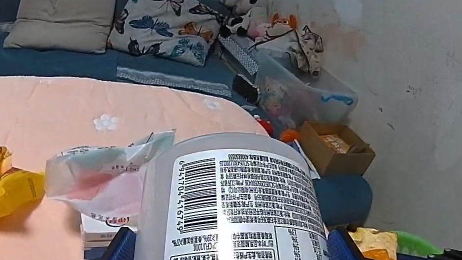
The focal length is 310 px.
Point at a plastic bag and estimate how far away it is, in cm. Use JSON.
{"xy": [99, 182], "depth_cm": 25.8}
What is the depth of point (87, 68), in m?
1.29
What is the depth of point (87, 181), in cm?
25.1
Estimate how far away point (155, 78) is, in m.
1.39
